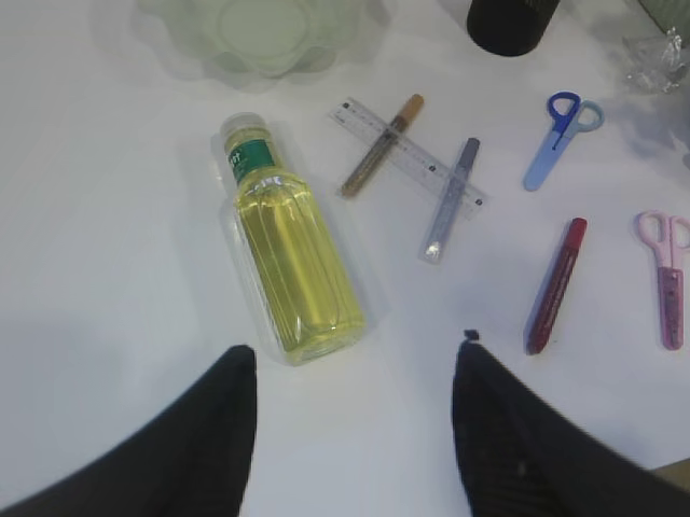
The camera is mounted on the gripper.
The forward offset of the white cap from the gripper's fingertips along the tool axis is 34 cm.
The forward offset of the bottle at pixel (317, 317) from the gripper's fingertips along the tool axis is 21 cm.
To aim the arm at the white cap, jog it 9 cm to the left and 1 cm up.
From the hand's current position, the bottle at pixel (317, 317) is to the left.
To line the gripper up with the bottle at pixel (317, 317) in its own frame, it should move 2 cm to the left and 10 cm down.
